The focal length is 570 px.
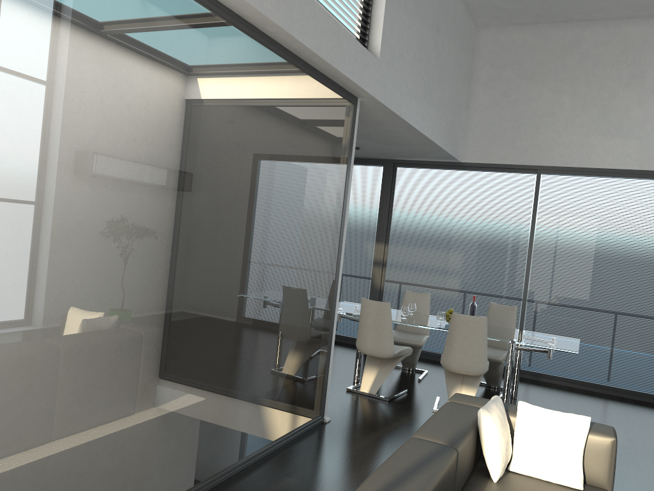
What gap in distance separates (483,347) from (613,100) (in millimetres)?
3741

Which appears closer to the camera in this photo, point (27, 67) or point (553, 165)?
point (27, 67)

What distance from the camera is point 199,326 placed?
3077 millimetres

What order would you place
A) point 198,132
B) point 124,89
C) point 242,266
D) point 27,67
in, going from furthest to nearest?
point 242,266 → point 198,132 → point 124,89 → point 27,67

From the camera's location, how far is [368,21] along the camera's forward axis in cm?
462

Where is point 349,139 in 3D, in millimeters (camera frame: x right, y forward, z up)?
(185, 4612, 861)

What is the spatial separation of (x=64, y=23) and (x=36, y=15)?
118 millimetres

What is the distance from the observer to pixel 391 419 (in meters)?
4.97

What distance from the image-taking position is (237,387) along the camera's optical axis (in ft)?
11.4

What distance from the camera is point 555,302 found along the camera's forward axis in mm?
7071

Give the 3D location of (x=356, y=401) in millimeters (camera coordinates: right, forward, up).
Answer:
(284, 5417, -1487)

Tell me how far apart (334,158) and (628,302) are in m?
4.44

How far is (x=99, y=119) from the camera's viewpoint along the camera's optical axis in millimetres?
2326

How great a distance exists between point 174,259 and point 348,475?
192 centimetres

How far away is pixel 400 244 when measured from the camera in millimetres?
7973

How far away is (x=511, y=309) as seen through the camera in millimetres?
6480

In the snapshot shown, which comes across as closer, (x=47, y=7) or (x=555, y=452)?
(x=47, y=7)

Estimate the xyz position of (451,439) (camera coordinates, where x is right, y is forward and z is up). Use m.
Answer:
(0.59, 2.68, -0.92)

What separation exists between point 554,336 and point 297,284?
129 inches

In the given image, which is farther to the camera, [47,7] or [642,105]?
[642,105]

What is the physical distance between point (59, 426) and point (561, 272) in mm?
6224

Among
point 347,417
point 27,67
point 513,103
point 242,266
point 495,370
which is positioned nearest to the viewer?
point 27,67

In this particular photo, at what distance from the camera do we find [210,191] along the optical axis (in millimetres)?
3038
